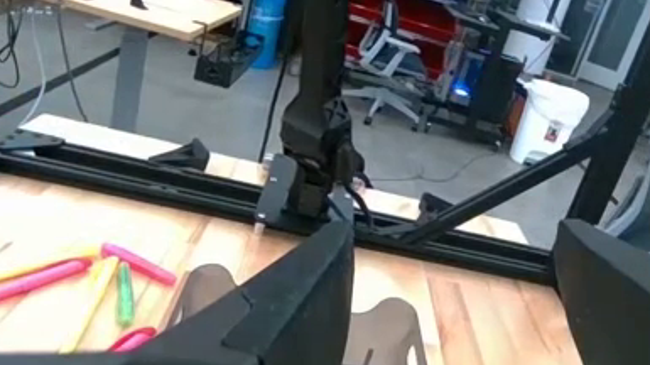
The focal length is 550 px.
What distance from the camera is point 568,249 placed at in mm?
96

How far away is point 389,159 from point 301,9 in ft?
9.198

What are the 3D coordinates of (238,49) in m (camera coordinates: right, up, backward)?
(-0.340, 0.539, -2.269)

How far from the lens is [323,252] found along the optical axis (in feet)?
0.295

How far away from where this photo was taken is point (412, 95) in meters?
3.969

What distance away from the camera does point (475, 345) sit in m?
0.588

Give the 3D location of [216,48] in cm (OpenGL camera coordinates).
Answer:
(-39.6, 50.4, -210.6)

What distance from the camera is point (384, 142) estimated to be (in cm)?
358.8

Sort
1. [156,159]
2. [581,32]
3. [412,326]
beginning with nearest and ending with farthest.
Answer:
[412,326] < [156,159] < [581,32]

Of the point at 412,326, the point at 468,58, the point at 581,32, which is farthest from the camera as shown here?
the point at 581,32

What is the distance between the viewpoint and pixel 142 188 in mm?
705

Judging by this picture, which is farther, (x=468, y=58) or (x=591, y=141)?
(x=468, y=58)

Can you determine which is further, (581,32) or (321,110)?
(581,32)

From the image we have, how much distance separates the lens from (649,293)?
0.068m

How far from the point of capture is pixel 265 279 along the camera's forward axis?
8.1cm

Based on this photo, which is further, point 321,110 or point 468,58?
point 468,58

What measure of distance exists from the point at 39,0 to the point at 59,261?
1.512 meters

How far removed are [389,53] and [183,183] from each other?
10.792 feet

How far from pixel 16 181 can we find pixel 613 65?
16.787 feet

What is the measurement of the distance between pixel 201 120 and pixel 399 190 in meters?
1.129

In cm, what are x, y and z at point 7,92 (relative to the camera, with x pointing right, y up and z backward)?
(-154.9, 45.3, -293.5)

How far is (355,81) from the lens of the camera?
13.243 feet

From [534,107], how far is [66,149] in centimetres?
329.3
